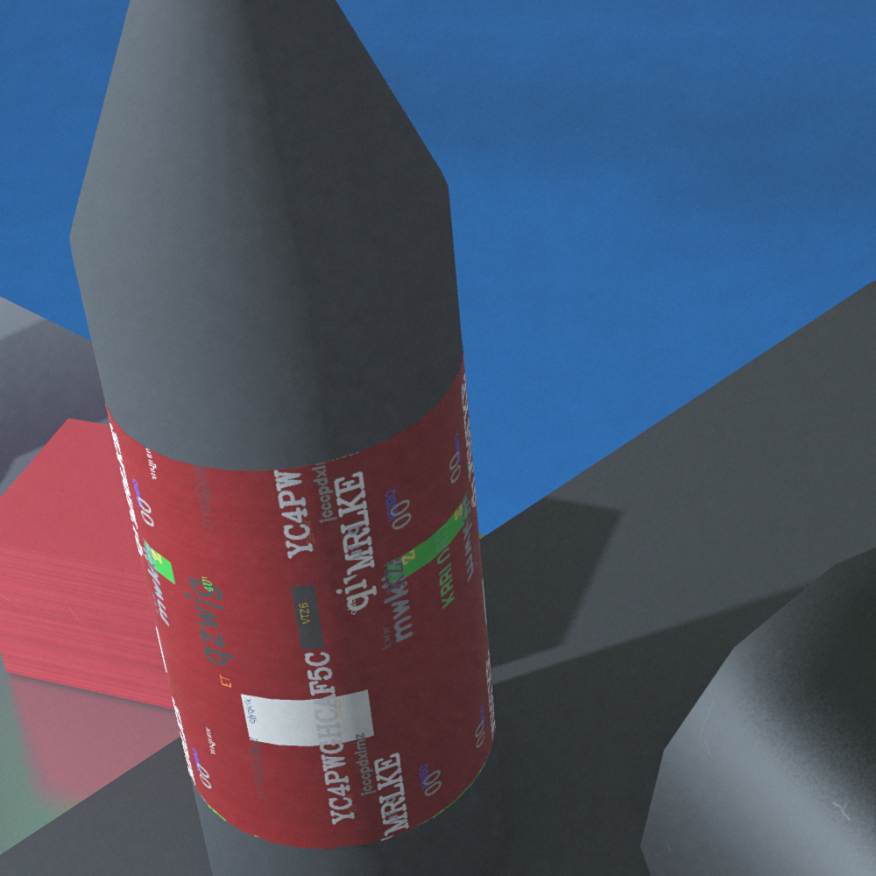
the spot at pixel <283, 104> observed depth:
34.2 centimetres
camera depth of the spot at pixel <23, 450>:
64.0 centimetres
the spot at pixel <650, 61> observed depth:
226.4 centimetres
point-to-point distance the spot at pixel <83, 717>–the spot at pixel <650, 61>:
184.1 centimetres
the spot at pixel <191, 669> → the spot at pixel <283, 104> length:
13.6 centimetres
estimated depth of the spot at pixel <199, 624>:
40.4 centimetres
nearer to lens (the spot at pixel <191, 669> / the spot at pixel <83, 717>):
the spot at pixel <191, 669>
